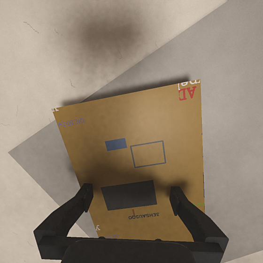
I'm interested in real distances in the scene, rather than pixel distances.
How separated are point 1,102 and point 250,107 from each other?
260 mm

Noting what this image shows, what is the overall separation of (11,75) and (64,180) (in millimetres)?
127

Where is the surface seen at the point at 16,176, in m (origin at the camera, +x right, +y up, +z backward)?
(-0.148, -0.057, -0.159)

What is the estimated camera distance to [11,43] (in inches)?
4.60

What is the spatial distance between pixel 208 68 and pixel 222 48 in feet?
0.061

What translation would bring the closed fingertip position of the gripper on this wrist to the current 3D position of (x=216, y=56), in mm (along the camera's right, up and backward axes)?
(78, 131, 16)

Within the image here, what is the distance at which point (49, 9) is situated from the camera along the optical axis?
109 millimetres

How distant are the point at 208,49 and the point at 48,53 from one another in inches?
5.84

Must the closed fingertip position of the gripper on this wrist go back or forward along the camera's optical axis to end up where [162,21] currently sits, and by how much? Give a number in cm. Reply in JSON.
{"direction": "back", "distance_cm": 2.0}

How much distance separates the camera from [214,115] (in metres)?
0.128

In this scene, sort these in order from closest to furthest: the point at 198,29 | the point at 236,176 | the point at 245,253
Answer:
the point at 198,29 < the point at 236,176 < the point at 245,253

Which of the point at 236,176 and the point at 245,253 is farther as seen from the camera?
the point at 245,253

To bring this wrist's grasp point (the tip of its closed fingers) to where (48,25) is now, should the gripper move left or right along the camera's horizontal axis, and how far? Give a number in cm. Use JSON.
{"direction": "left", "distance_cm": 7.5}

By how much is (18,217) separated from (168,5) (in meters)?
0.310

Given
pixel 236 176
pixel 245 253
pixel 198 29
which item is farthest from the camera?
pixel 245 253

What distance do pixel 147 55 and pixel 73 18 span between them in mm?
73

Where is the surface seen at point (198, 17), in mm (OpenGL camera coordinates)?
(58, 99, -107)

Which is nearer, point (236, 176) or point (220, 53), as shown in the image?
point (220, 53)

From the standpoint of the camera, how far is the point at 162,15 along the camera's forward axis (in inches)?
4.24

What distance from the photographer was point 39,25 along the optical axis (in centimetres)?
11.2

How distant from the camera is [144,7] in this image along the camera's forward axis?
0.106m

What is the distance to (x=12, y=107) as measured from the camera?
0.440 feet

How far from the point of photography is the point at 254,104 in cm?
12.4

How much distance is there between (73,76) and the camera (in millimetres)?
124

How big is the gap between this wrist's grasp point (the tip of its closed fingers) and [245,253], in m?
0.214

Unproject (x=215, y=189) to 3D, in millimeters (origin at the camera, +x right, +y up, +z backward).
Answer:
(104, -72, -154)

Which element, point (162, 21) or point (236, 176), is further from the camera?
point (236, 176)
